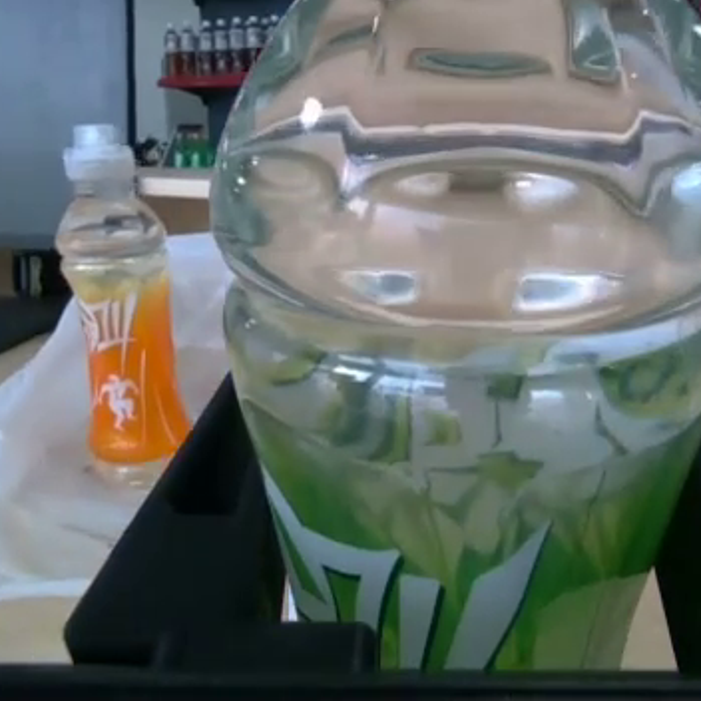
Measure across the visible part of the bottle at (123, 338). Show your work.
Physical size ≈ 23.5 cm
Edges: (95, 126), (143, 487)
Size in the image = √((143 − 95)² + (487 − 126)²) = 364 px
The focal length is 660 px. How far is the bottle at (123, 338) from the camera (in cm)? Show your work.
Distance from the camera = focal length × physical size ÷ size in the image = 660 × 23.5 ÷ 364 = 42.6 cm
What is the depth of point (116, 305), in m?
0.41
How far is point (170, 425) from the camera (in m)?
0.45
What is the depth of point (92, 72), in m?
0.70
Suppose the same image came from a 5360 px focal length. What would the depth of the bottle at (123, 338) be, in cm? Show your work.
Distance from the camera = focal length × physical size ÷ size in the image = 5360 × 23.5 ÷ 364 = 346.0 cm
